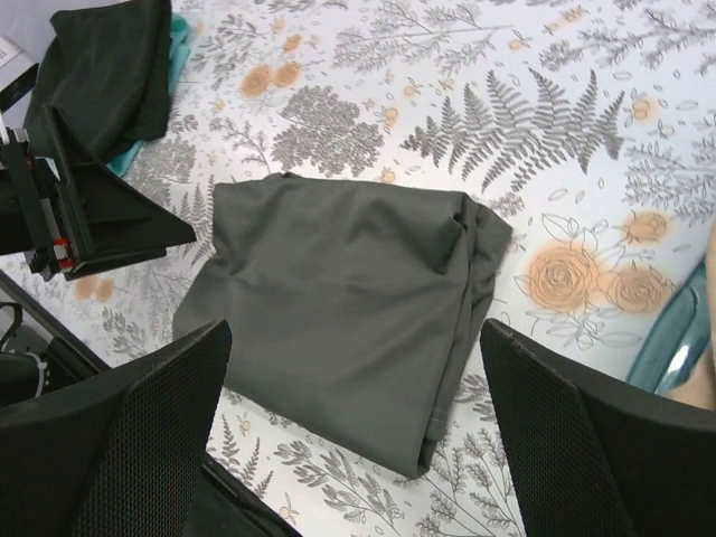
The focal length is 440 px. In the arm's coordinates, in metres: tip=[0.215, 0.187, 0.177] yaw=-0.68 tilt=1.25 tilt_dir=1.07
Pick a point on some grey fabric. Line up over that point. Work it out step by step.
Grey fabric: at (349, 285)
Spot straight below the gripper: (471, 375)
Offset right in the picture ≈ -0.078 m
Offset up in the picture ≈ 0.065 m
Picture right, in the arm's axes = (cos(yaw), sin(yaw)) = (cos(-0.68), sin(-0.68)) = (0.778, -0.629)
Picture up, in the arm's axes = (-sin(yaw), cos(yaw)) = (0.629, 0.778)
Move = offset right · picture right + offset up · picture up = -0.078 · (0.778, -0.629) + 0.065 · (0.629, 0.778) = (-0.020, 0.100) m
Target = tip + move = (0.215, 0.187) + (-0.020, 0.100) = (0.195, 0.287) m
Distance to move = √((-0.020)² + 0.100²) = 0.102 m
Lined up to begin with (within 0.02 m)? 0.102 ≥ 0.02, so no
